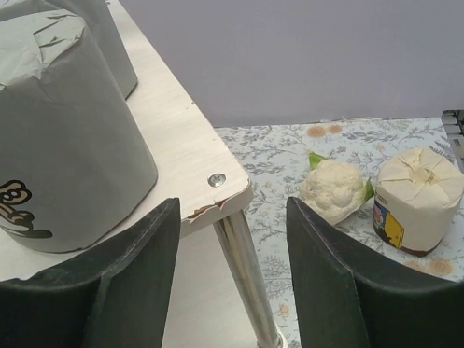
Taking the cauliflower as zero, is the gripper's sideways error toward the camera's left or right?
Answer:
Left.
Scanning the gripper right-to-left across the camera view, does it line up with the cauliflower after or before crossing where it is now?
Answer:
Before.
